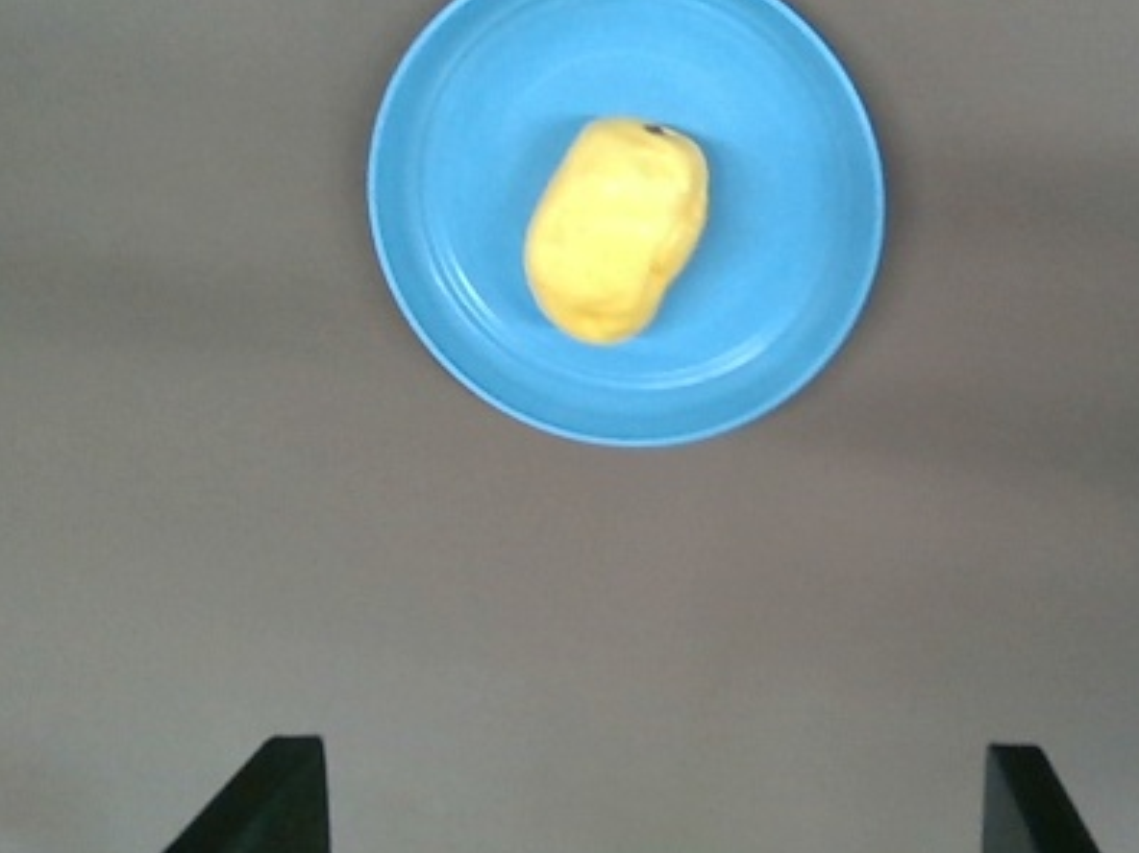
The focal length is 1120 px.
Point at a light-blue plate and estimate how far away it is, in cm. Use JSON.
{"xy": [575, 36], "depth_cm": 42.5}
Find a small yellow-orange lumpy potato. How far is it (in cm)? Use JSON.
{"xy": [621, 217], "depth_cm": 40.2}
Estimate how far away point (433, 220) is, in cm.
44.9
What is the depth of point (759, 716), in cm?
54.8
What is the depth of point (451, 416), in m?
0.491
